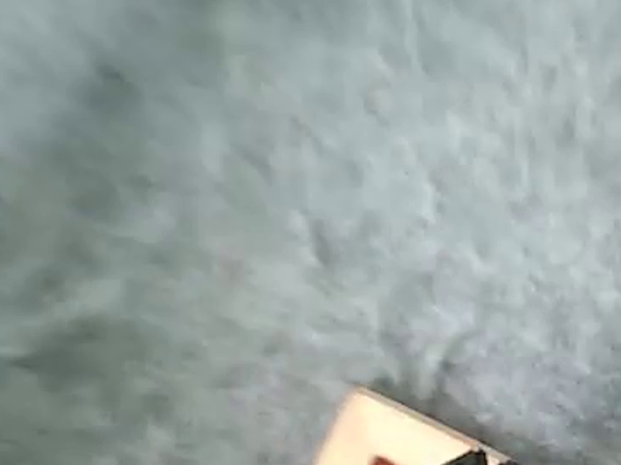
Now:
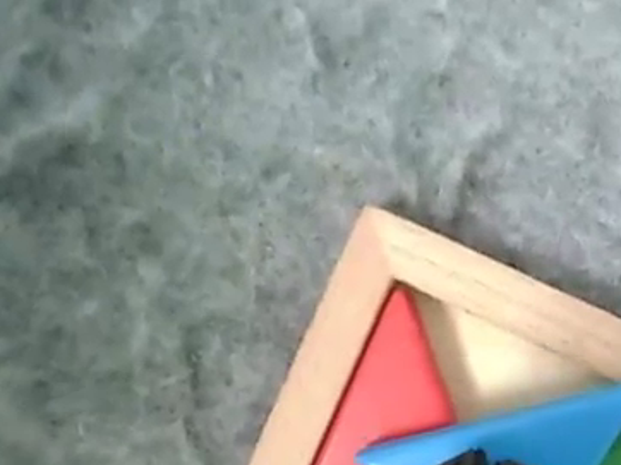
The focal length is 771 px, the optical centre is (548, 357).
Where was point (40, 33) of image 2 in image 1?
[70, 226]
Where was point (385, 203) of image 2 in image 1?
[371, 383]
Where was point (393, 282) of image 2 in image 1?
[376, 455]
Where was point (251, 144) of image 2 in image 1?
[254, 326]
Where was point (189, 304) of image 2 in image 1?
[193, 463]
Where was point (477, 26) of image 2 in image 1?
[456, 233]
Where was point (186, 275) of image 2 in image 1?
[191, 438]
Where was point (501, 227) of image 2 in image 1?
[474, 407]
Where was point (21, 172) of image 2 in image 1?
[48, 346]
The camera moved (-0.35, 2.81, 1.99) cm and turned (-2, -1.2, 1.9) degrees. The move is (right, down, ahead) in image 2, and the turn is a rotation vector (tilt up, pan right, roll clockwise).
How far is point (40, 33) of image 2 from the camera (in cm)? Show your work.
Match in image 1: (70, 226)
Lens distortion: small
Without the rotation = (70, 226) rotated by (2, 1.2, -1.9) degrees = (85, 216)
Shift in y = 216 − 33 = 183 px
Pixels from centre = 216 − 357 = -141 px
Depth = (focal length × move down − pixels from centre × move ahead) / shift = (771 × 2.81 − (-141) × 1.99) / 183 = (2166.51 − (-280.59)) / 183 = 2447.1 / 183 = 13.4 cm
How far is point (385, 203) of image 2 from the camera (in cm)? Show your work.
Match in image 1: (371, 383)
Lens distortion: small
Without the rotation = (371, 383) rotated by (2, 1.2, -1.9) degrees = (389, 362)
Shift in y = 362 − 203 = 159 px
Pixels from centre = 362 − 357 = 5 px
Depth = (focal length × move down − pixels from centre × move ahead) / shift = (771 × 2.81 − 5 × 1.99) / 159 = (2166.51 − 9.95) / 159 = 2156.56 / 159 = 13.6 cm
